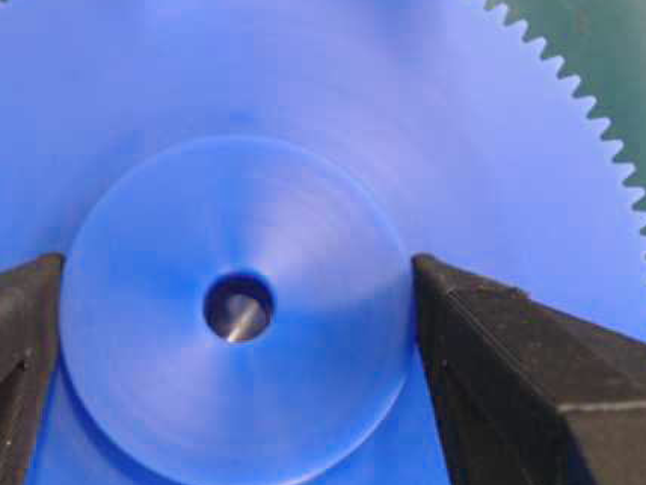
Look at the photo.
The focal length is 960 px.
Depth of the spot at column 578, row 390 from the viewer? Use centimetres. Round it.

10 cm from the camera.

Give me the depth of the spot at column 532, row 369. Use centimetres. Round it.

That's 11 cm.

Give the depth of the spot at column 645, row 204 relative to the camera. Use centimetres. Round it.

It's about 25 cm away.

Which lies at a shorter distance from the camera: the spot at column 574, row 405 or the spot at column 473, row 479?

Closer: the spot at column 574, row 405

